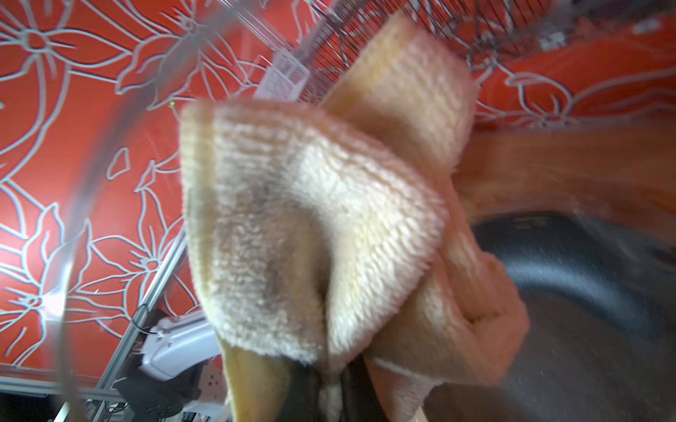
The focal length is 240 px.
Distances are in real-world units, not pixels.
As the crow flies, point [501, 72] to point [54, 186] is 97 cm.
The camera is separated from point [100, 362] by 64 cm.
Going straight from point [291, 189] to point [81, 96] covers 78 cm.
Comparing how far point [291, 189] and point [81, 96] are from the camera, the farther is point [81, 96].
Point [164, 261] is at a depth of 66 cm.
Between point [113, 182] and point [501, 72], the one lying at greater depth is point [113, 182].
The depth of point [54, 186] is 55 cm.
